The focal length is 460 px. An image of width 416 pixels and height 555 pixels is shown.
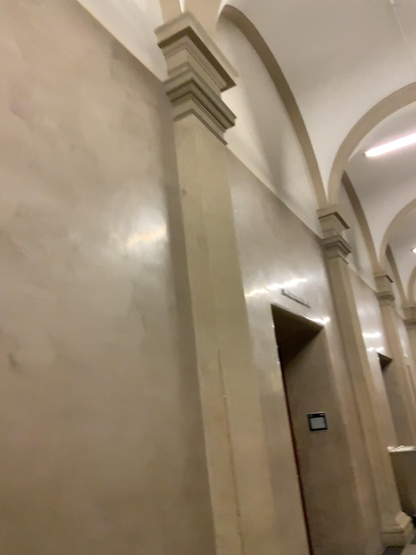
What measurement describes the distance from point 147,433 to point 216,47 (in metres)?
3.10

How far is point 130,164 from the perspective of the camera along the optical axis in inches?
117

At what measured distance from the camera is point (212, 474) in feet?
8.93

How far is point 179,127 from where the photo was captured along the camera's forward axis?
3643 millimetres

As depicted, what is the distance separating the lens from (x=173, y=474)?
256 centimetres

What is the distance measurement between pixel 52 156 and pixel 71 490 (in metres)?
1.57

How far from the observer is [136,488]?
89.1 inches

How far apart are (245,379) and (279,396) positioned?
3.56ft

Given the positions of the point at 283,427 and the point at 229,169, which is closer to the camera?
the point at 283,427

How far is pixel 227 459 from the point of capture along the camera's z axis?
9.09 feet

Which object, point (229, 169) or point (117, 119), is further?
point (229, 169)

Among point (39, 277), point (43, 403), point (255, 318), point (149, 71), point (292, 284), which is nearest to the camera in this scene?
point (43, 403)

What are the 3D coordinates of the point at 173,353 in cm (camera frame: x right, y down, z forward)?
(-21, 51, 288)

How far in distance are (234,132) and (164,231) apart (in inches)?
81.2

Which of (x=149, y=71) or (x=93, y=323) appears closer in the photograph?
(x=93, y=323)

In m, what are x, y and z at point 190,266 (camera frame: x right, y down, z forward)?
(-0.11, -0.03, 3.17)

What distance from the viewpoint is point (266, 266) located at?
4805 mm

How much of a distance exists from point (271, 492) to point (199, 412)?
112 centimetres

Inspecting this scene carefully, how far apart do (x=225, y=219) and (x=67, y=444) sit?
2.08m

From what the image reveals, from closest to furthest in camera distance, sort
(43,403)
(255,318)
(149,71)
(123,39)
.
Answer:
(43,403) → (123,39) → (149,71) → (255,318)

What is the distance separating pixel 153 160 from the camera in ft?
10.7

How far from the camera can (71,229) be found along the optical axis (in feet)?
7.60

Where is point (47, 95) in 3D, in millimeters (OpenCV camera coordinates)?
(-841, -929, 2430)
